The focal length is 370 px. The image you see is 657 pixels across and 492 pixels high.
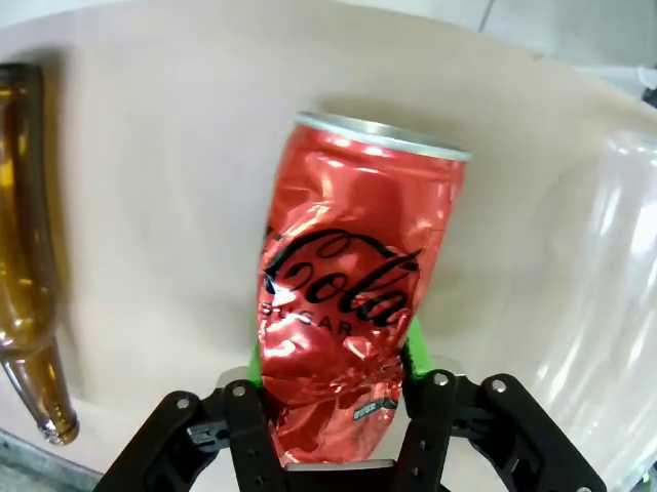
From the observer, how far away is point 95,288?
15.1 cm

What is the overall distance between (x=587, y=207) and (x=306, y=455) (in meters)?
0.149

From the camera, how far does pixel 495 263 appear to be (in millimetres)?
143

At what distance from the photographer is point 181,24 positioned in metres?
0.108

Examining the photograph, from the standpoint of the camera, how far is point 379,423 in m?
0.130

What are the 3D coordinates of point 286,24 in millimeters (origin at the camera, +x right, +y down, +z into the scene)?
(-14, -77, 109)

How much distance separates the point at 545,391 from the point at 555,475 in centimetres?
12.6

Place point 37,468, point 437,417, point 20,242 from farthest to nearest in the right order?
point 37,468 > point 20,242 > point 437,417

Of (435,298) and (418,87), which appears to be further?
(435,298)

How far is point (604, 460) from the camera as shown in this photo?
211mm

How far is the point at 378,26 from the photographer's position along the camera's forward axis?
109mm

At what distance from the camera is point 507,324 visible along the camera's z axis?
0.155 m

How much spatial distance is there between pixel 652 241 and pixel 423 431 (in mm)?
153

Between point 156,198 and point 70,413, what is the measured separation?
13.3cm

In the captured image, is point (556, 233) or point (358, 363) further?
point (556, 233)

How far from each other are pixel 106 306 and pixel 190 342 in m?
0.045

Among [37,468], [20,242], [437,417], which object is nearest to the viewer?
[437,417]

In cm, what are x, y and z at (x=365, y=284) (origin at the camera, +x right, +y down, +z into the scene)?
(1.0, 0.8, 10.1)

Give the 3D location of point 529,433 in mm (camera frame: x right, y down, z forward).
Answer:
(53, 48, 82)

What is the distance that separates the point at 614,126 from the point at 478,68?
67mm

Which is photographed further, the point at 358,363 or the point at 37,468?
the point at 37,468

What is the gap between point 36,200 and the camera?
0.120m

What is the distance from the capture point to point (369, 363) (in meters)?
0.113
